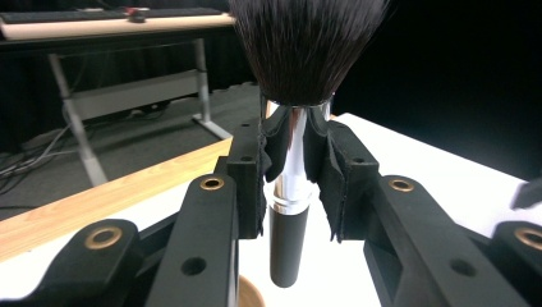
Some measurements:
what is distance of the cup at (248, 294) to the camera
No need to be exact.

200 mm.

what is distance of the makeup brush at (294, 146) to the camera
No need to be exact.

93 mm.

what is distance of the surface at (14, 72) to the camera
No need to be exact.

1438 mm.

